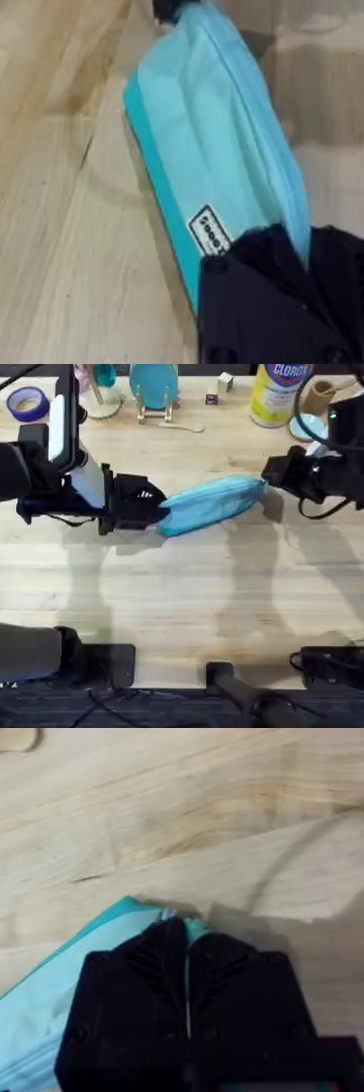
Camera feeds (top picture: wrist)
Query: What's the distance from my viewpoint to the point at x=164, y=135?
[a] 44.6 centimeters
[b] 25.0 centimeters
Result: [b]
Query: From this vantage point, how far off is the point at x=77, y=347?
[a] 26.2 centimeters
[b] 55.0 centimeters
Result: [a]
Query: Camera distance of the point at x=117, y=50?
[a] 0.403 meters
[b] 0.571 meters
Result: [a]
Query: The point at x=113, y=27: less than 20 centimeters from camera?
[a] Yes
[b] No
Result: [b]
